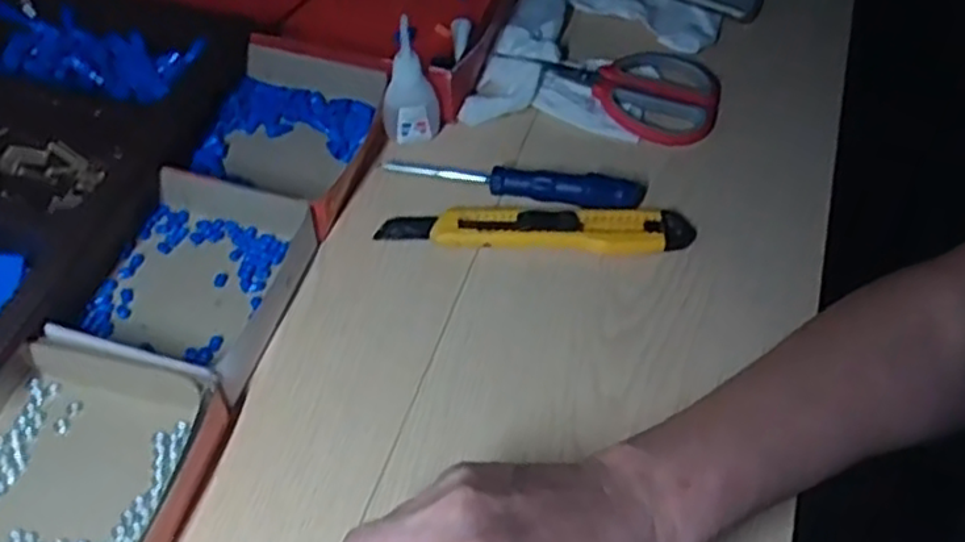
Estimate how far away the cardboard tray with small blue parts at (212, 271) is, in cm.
45.7
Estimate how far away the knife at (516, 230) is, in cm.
48.2
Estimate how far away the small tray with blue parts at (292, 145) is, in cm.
51.9
